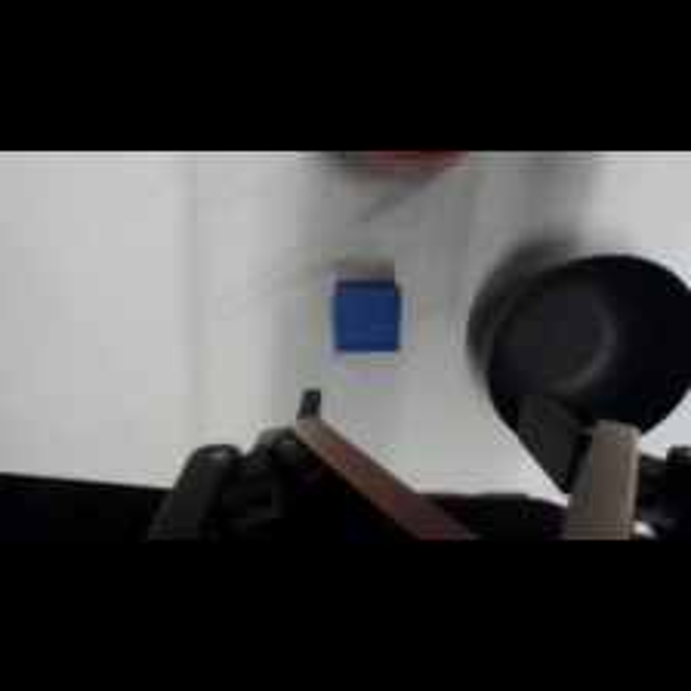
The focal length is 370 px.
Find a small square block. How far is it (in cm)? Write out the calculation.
Location: (368, 316)
Endpoints: (367, 282), (367, 350)
Apparent span = 350 - 282 = 68 px
Actual span ≈ 5.9 cm
Depth = focal length × actual span / apparent span = 370 × 5.9 / 68 = 32.1 cm
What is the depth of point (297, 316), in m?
0.37
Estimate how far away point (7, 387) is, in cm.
39.7
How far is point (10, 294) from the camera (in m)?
0.37
